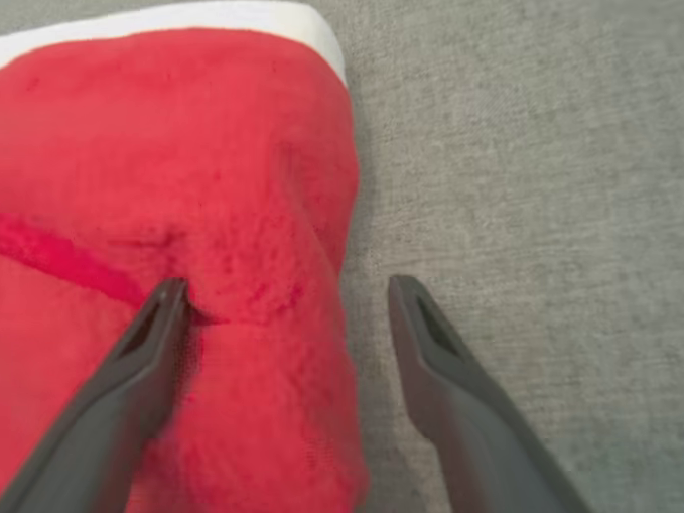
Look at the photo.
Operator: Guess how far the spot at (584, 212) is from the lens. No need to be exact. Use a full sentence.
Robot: From the viewpoint of this photo, the spot at (584, 212) is 0.12 m away.
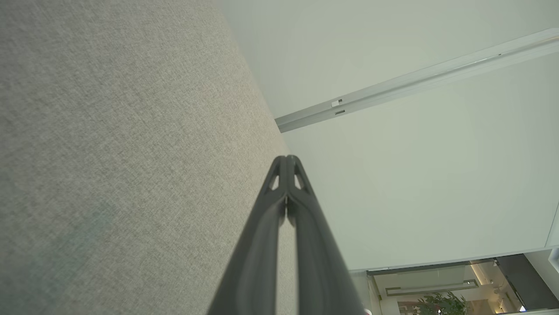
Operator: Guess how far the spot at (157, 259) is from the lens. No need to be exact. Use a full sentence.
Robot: From the viewpoint of this photo, the spot at (157, 259) is 0.14 m away.
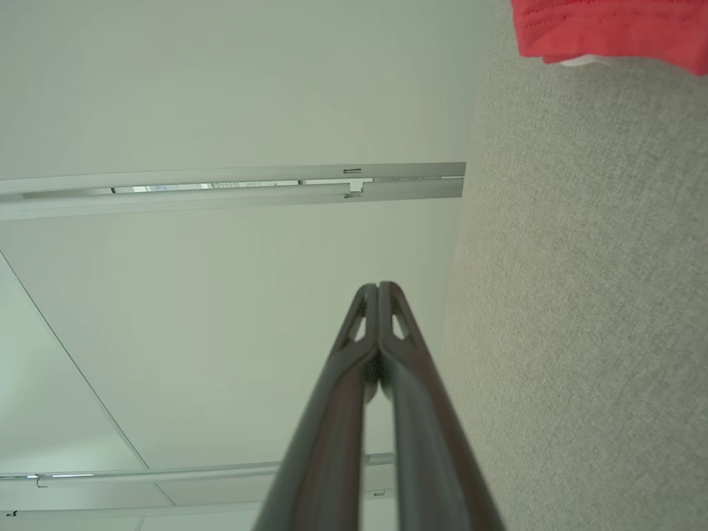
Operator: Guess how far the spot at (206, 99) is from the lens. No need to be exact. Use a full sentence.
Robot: From the viewpoint of this photo, the spot at (206, 99) is 0.61 m away.
